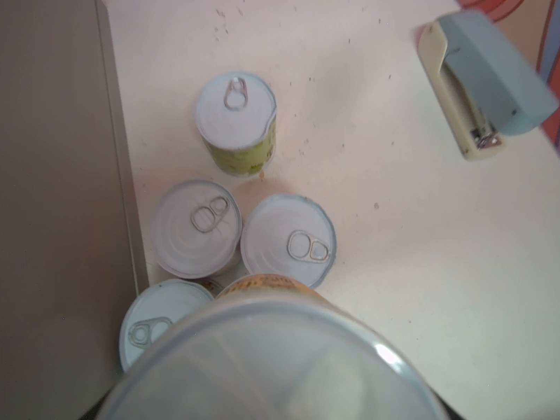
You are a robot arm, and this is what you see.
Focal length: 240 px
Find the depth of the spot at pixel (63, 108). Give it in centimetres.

17.7 centimetres.

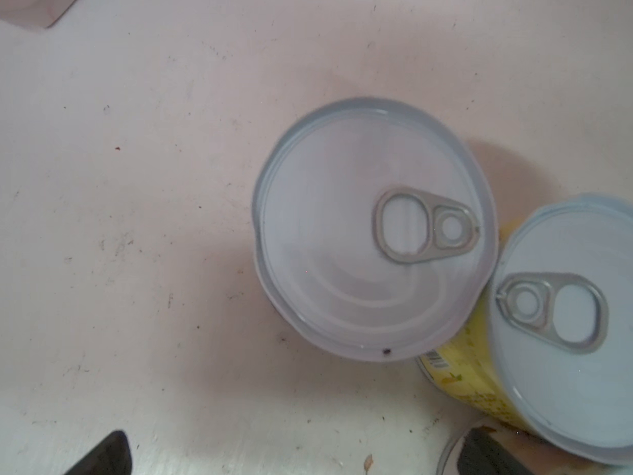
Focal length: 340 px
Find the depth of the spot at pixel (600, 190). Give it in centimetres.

19.0 centimetres.

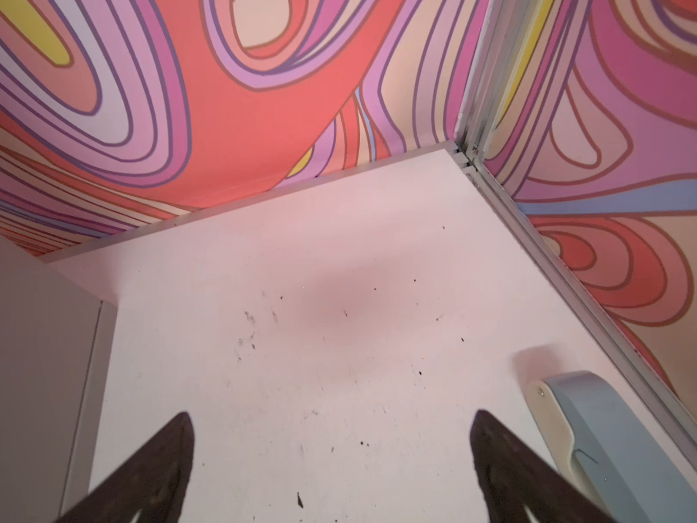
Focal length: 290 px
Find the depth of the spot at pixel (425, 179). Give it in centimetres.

39.5 centimetres.

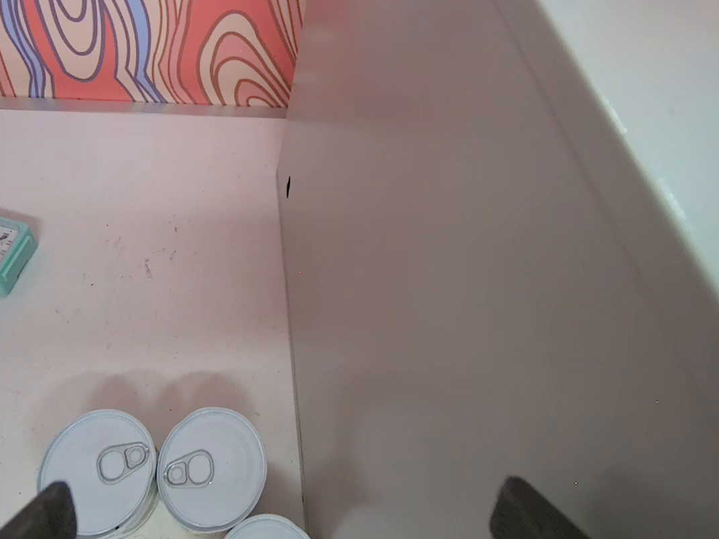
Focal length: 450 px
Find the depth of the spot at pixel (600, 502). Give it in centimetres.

9.5 centimetres.

